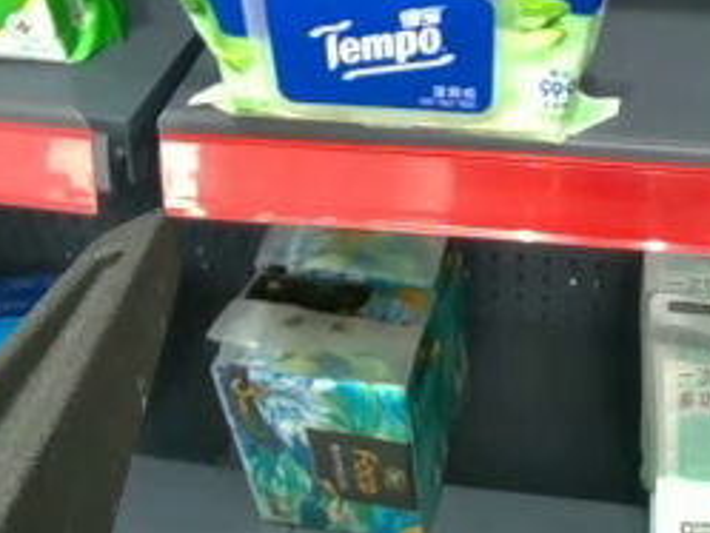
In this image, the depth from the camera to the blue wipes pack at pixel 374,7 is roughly 39 centimetres.
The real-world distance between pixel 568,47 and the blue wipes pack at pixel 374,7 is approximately 8 centimetres.
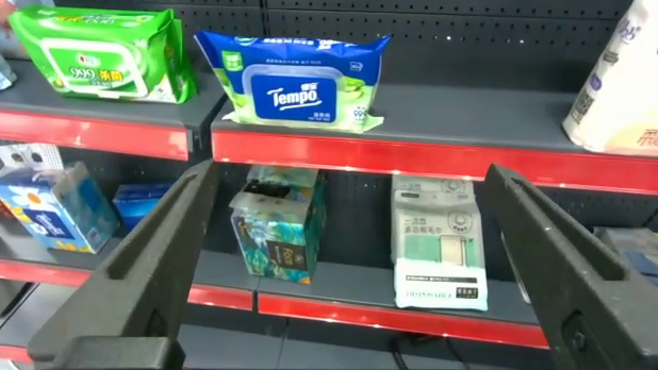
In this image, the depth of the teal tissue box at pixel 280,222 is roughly 59 centimetres.
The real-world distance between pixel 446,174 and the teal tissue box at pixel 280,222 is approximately 29 centimetres.
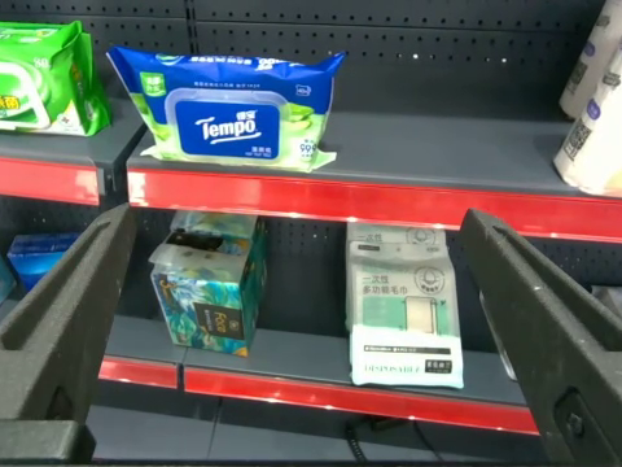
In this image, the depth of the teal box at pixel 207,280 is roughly 58 centimetres.
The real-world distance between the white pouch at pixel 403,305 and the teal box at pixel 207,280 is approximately 32 centimetres.
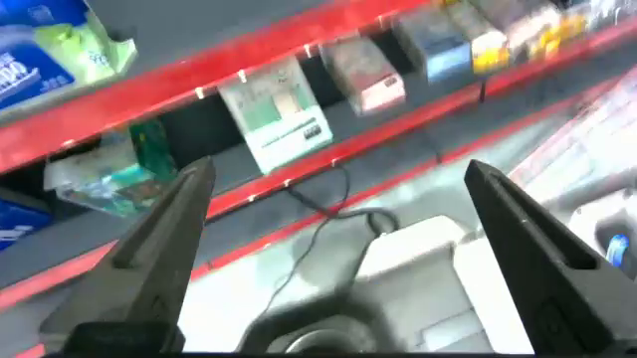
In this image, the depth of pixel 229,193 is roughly 69 centimetres.
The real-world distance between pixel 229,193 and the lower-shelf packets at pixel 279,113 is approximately 19 centimetres.
